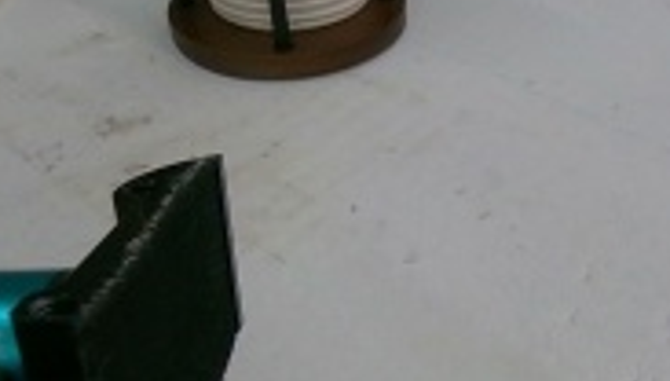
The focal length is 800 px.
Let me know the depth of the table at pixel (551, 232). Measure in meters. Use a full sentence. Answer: The table at pixel (551, 232) has a depth from the camera of 0.256 m.
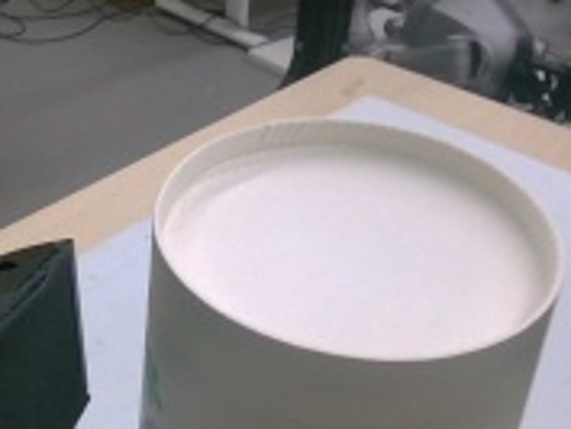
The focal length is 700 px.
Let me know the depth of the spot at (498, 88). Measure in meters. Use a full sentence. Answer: The spot at (498, 88) has a depth from the camera of 1.928 m.
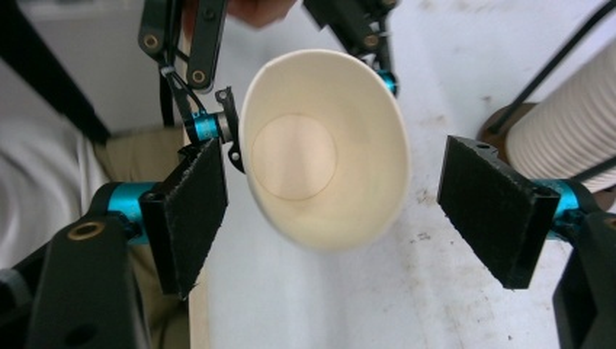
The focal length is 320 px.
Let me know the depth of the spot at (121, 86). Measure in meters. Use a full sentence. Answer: The spot at (121, 86) has a depth from the camera of 1.027 m.
